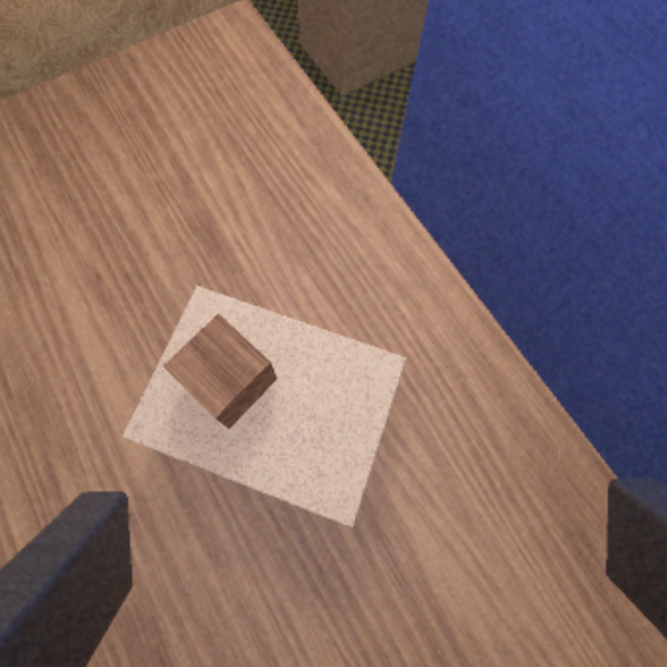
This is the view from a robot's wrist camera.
At what distance from the camera does the box at 293,419 appear?
34.6 cm
At what distance from the camera does the cube at 222,371 appear?
30.7 cm
At what distance from the camera does the surface at 464,600 appear?
38.0 cm
At what distance from the camera does the surface at 164,125 appear?
51.1 cm
At what distance from the camera does the surface at 271,642 appear?
36.8 cm
At what distance from the camera does the surface at 561,594 appear?
38.3 cm
Estimate, in the real 3D scene, the distance from the cube at 222,371 to the box at 293,419.
6.7 cm
